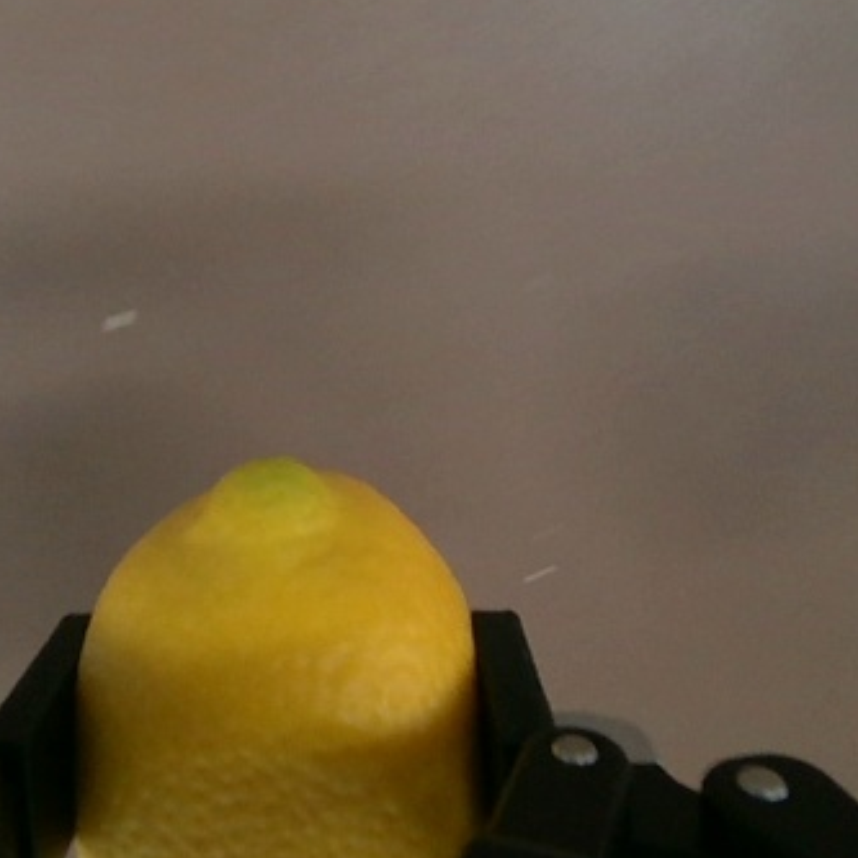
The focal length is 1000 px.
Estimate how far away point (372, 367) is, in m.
0.321
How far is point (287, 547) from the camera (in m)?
0.136
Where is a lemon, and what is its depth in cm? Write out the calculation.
Location: (276, 668)
Opposite edges: (78, 682), (472, 682)
Apparent span = 472 - 78 = 394 px
Physical span ≈ 5.3 cm
Depth = focal length · physical span / apparent span = 1000 · 5.3 / 394 = 13.5 cm
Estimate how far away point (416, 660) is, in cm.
12.8
